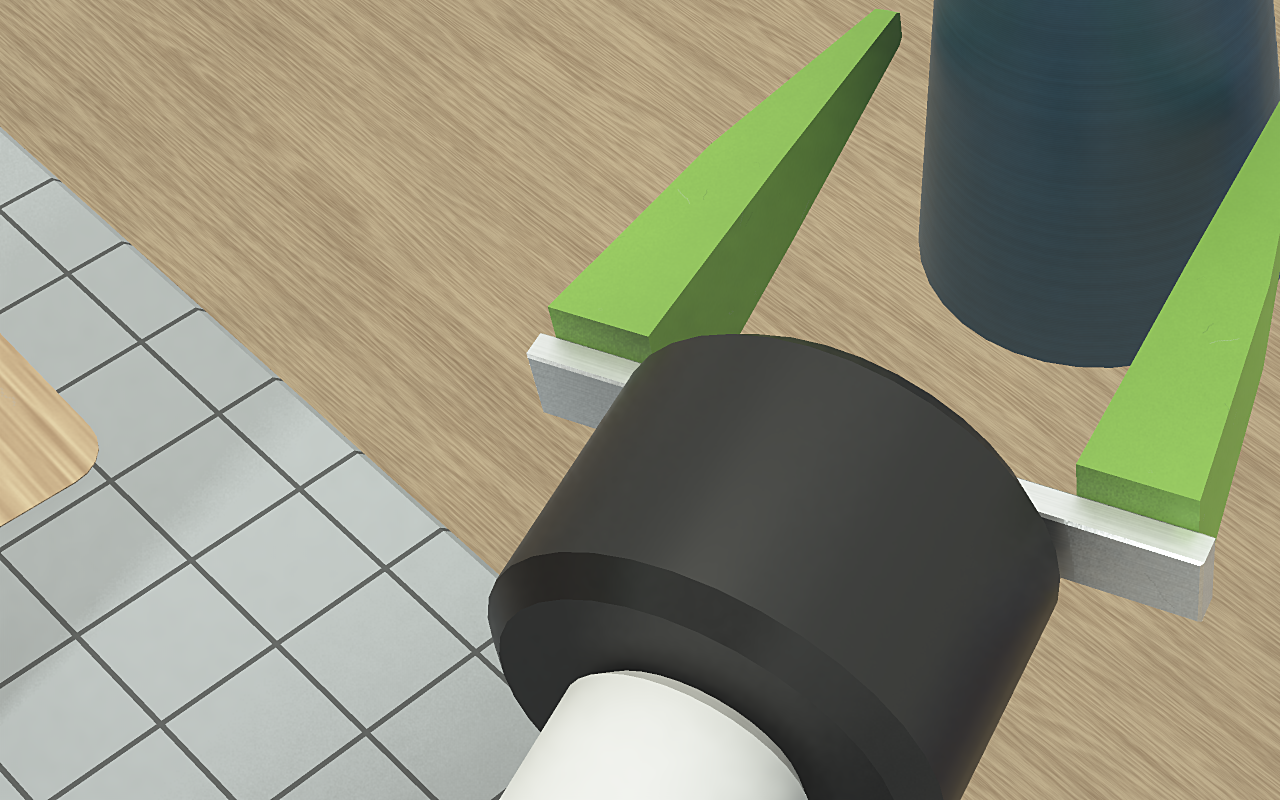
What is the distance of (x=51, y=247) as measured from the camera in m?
0.525

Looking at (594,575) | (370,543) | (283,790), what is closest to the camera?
(594,575)

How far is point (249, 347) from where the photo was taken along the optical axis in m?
1.413

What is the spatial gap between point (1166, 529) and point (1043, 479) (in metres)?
1.022

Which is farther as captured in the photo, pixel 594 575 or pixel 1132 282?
pixel 1132 282

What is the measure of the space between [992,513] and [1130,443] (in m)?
0.030

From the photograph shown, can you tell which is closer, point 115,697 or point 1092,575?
point 1092,575

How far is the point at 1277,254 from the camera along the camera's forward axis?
39.7 centimetres

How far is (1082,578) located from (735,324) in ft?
0.283

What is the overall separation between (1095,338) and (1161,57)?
6.7cm

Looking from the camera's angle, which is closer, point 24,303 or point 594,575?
point 594,575

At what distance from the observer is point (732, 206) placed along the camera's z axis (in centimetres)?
41.5

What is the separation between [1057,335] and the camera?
459mm

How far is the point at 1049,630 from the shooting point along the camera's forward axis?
1.298 m

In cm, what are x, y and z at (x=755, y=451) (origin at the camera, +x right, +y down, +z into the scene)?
(1.7, 0.8, 34.2)

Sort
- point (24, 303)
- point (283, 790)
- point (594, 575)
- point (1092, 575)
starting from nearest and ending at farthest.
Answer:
point (594, 575), point (1092, 575), point (283, 790), point (24, 303)

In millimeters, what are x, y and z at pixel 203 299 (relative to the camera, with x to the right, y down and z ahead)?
(-271, -62, 1438)

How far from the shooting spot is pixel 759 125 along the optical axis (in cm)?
43.1

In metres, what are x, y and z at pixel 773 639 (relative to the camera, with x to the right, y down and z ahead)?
(0.019, 0.034, 0.326)

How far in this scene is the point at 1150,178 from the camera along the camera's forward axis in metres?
0.429

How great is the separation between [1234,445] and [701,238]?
0.323 feet

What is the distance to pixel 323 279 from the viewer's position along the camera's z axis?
1.453 meters

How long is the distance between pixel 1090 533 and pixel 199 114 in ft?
4.130
